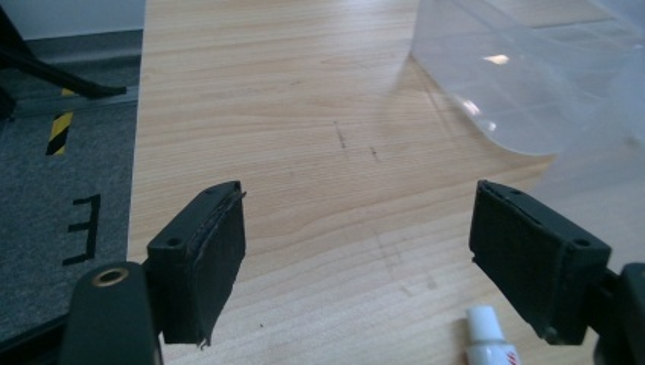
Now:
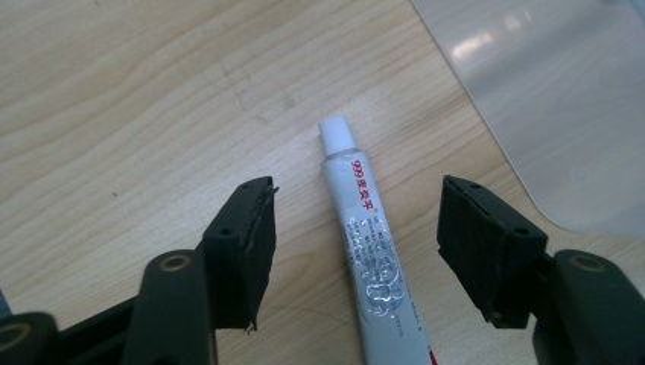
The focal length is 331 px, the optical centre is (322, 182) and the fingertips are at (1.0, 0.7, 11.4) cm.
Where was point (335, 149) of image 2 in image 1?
[485, 336]
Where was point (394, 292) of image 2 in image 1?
out of view
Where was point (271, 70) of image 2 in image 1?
[418, 253]
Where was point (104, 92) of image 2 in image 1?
[278, 235]
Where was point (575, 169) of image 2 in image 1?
out of view
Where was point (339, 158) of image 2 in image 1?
[491, 346]
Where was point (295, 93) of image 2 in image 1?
[438, 277]
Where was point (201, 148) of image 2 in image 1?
[349, 303]
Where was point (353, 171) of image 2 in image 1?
[508, 361]
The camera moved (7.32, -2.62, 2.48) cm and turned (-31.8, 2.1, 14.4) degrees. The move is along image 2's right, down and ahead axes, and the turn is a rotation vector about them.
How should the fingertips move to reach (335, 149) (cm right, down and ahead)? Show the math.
In image 1: (485, 336)
Lens distortion: small
Without the rotation = (485, 336) rotated by (31.8, -2.1, -14.4) degrees = (469, 103)
Disparity in x = 469 − 335 = 134 px
Pixels from centre = 469 − 322 = 147 px
Depth = (focal length × move right − pixels from centre × move ahead) / disparity = (331 × 7.32 − 147 × 2.48) / 134 = (2422.92 − 364.56) / 134 = 2058.36 / 134 = 15.4 cm
Right of the camera = (x − centre x) × depth / focal length = (335 − 322) × 15.4 / 331 = 0.6 cm
Down from the camera = (y − centre y) × depth / focal length = (149 − 182) × 15.4 / 331 = -1.5 cm
Offset = (right, down, depth) − fingertips = (0.6, -1.5, 15.4) − (1.0, 0.7, 11.4) = (-0.4, -2.2, 4.0) cm
Would the fingertips close on that exact spot? no
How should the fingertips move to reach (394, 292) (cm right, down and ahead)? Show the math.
In image 1: out of view, so can't triangulate
Estimated depth ≈ 14.3 cm
Right of the camera = (x − centre x) × depth / focal length = (394 − 322) × 14.3 / 331 = 3.1 cm
Down from the camera = (y − centre y) × depth / focal length = (292 − 182) × 14.3 / 331 = 4.8 cm
Offset = (right, down, depth) − fingertips = (3.1, 4.8, 14.3) − (1.0, 0.7, 11.4) = (2.1, 4.1, 2.9) cm
Would the fingertips close on that exact spot? no
